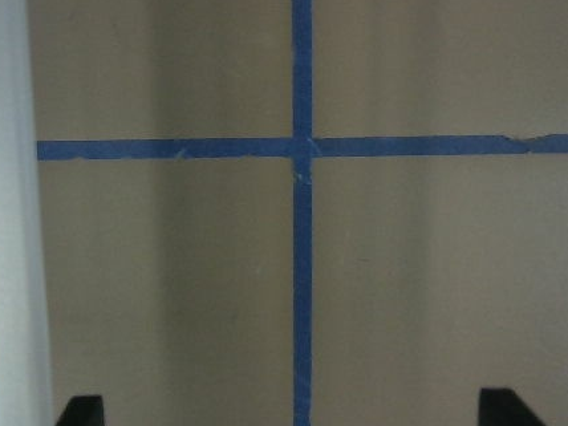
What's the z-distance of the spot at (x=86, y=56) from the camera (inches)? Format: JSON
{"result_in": 12}
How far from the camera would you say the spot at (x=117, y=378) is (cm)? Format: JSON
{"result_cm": 34}
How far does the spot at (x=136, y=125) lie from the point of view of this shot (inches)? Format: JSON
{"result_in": 12}
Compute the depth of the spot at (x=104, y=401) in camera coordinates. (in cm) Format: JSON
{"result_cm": 34}
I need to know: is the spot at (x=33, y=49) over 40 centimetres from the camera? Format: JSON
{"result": false}
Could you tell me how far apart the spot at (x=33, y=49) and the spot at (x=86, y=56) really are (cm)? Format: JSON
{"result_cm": 3}
